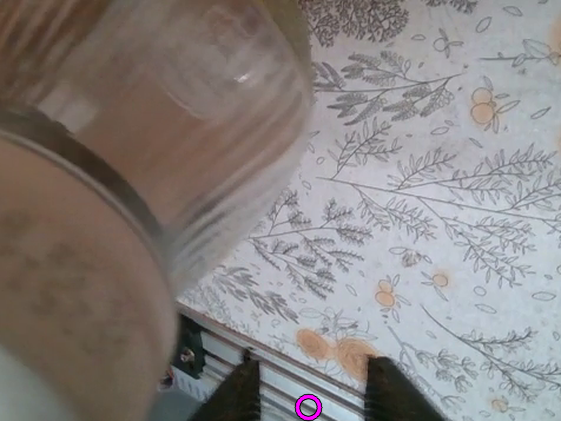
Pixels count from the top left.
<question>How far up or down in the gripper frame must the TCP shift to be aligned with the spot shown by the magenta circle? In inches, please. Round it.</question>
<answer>Estimate: 9 inches down.</answer>
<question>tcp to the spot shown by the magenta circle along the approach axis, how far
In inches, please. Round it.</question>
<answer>The spot shown by the magenta circle is 8 inches ahead.</answer>
